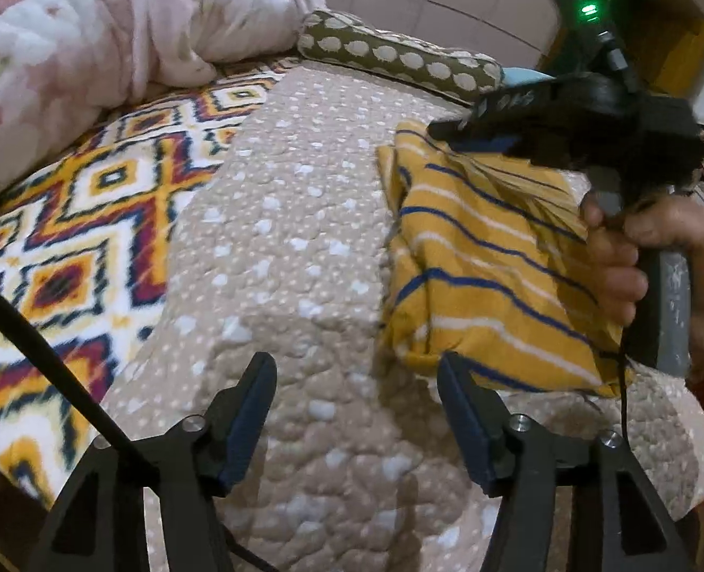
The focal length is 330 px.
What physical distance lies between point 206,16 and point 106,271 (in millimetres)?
353

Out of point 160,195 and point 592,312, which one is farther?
point 160,195

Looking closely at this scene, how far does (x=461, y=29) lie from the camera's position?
1521mm

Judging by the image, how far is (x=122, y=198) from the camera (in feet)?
0.701

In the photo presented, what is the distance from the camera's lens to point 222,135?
0.294 metres

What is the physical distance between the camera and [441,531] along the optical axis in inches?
4.70

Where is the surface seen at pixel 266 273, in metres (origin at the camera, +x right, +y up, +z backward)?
(-0.053, 0.008, -0.197)

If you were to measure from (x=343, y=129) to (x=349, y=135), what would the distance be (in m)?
0.015

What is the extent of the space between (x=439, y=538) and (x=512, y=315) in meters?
0.118

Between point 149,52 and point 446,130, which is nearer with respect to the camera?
point 446,130

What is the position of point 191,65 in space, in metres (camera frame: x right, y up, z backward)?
(-0.210, 0.284, -0.315)

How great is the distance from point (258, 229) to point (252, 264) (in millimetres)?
33

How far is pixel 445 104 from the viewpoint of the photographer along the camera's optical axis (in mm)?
532

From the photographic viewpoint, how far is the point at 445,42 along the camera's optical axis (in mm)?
1615

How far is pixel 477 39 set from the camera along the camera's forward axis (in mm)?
1552

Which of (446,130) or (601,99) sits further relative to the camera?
(446,130)

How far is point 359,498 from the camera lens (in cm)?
12.2

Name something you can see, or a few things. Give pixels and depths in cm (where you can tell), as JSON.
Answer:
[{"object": "patterned diamond blanket", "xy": [74, 247]}, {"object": "pink floral blanket roll", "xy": [62, 40]}, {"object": "dotted brown bolster", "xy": [397, 56], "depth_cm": 49.3}, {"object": "beige dotted quilt", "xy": [297, 247], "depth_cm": 21.7}]
